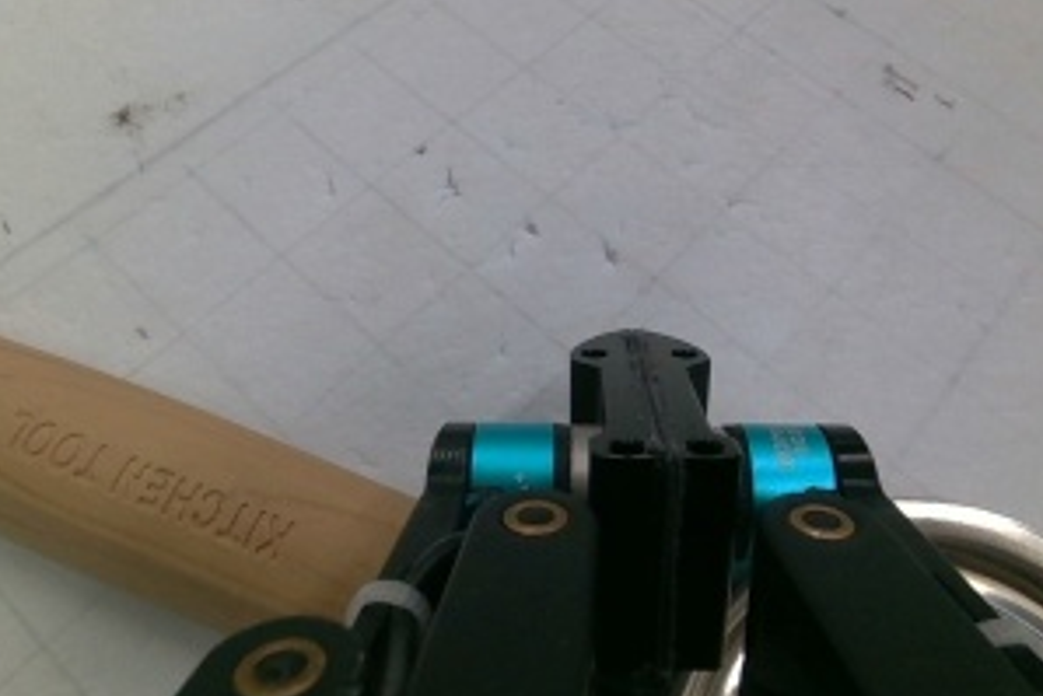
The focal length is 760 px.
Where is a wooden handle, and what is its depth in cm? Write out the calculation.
Pixel: (169, 501)
Edge pixels: (53, 553), (122, 381)
Apparent size = sqrt((122 - 53)**2 + (553 - 381)**2) = 185 px
Physical size ~ 2.3 cm
Depth = focal length * physical size / apparent size = 760 * 2.3 / 185 = 9.4 cm
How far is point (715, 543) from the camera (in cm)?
7.4
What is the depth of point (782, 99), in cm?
14.9
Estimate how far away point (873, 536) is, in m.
0.066
